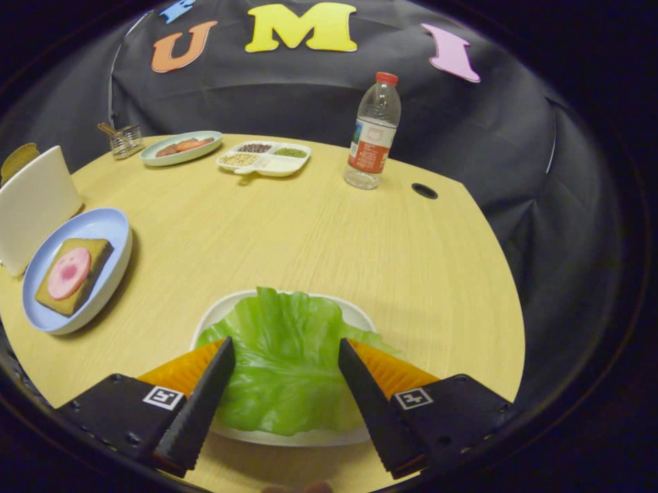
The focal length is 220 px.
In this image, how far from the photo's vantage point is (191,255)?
20.4 cm

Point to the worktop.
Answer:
[275, 226]

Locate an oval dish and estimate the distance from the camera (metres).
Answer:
(181, 148), 0.376 metres

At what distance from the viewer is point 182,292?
0.556 feet

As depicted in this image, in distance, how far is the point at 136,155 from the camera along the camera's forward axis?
0.405 metres

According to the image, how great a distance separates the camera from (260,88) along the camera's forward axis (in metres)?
0.480

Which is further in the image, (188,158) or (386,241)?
(188,158)

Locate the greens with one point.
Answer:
(282, 356)

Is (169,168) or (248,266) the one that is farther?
(169,168)

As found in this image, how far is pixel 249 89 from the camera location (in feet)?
1.577

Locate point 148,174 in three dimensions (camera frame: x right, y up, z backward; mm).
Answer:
(-380, 188, -331)

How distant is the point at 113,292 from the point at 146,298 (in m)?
0.041

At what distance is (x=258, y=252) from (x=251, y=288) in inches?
2.09

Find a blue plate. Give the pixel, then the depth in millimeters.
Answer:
(114,226), 187 millimeters

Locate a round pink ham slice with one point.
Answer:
(69, 272)

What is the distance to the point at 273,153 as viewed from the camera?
1.321 ft

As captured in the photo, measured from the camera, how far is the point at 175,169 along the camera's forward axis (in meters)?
0.352

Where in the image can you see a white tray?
(220, 315)

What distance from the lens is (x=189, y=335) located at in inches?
5.56

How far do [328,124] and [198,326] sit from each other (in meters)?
0.659

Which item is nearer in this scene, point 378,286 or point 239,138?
point 378,286

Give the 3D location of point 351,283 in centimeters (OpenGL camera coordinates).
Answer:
(2.3, -4.2, -21.9)

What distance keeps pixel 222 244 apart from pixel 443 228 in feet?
1.064
